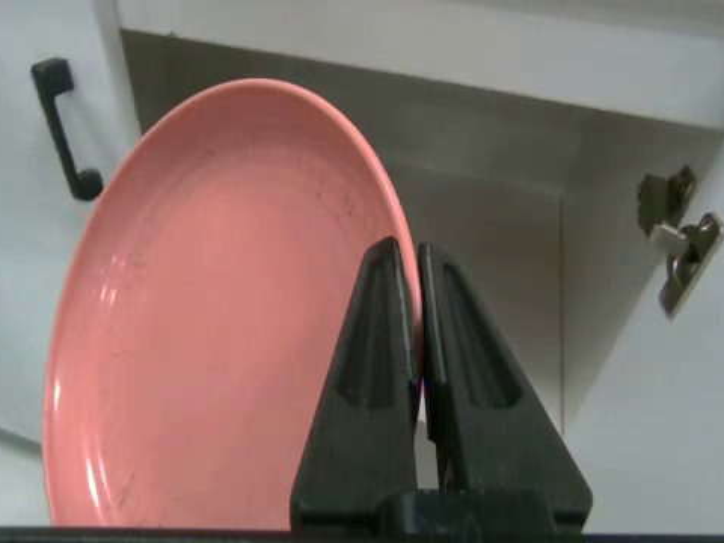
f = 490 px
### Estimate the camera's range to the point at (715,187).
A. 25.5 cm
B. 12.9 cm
A

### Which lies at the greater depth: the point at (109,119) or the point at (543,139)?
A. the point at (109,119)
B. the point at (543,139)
B

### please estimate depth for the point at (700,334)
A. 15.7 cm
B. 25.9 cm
B

